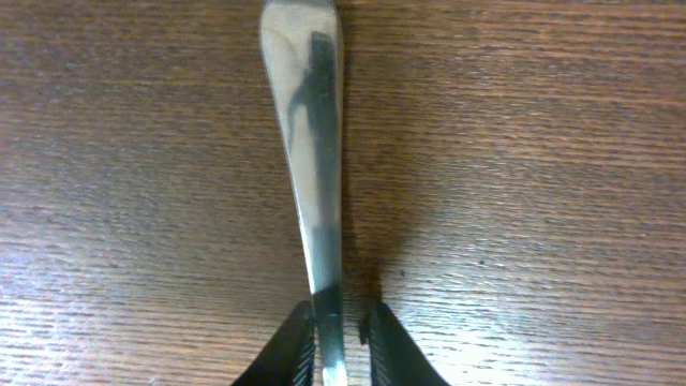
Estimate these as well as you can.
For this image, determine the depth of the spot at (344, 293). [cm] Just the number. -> 9.6
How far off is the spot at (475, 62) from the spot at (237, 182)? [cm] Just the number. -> 6.6
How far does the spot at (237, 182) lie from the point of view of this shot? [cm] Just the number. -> 9.1
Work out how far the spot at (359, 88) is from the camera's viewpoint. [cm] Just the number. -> 8.5
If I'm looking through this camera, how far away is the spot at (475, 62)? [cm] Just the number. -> 8.3
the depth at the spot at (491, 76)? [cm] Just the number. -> 8.3
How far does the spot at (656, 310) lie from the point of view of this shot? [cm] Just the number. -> 9.3
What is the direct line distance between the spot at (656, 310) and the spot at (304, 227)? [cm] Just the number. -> 9.7
